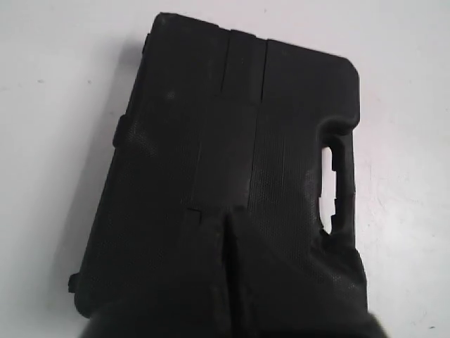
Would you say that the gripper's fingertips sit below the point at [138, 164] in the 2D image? yes
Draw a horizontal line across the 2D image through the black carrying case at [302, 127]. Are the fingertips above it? no
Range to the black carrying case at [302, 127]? 312 millimetres
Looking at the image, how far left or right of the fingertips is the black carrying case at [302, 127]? 69 millimetres to the right
